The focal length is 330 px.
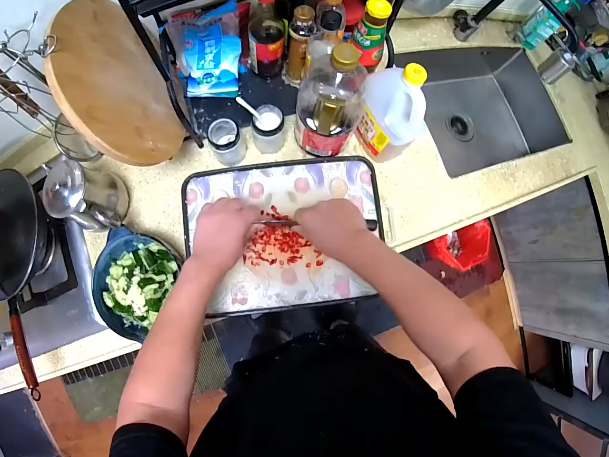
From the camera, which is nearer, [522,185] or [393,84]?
[393,84]

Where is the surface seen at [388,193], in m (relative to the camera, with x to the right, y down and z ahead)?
(0.177, -0.076, 0.668)

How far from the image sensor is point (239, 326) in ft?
4.637

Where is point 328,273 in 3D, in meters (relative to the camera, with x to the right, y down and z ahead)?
(0.046, 0.087, 0.623)

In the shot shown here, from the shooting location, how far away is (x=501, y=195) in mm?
702

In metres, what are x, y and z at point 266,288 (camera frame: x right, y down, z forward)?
(-0.073, 0.115, 0.610)

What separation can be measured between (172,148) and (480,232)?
4.213 feet

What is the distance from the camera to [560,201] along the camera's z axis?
3.447 feet

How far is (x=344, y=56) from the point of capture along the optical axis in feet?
1.246

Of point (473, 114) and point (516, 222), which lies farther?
point (516, 222)

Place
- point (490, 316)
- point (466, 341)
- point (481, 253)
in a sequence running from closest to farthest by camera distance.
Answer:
point (466, 341) < point (481, 253) < point (490, 316)

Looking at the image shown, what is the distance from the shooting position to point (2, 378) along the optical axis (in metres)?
0.525

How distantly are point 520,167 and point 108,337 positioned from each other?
3.611 ft

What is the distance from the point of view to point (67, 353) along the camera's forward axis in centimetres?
58.1

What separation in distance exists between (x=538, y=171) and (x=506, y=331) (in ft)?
4.168

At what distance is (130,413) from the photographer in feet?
0.937

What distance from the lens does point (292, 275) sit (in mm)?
620

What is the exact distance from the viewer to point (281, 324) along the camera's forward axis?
1.400 meters

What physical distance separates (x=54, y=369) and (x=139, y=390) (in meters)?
0.515

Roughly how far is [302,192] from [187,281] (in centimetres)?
30.8

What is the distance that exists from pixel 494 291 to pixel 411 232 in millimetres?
1257

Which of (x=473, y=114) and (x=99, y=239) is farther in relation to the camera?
(x=473, y=114)

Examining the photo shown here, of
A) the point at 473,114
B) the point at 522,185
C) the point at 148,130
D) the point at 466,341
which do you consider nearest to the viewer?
the point at 466,341
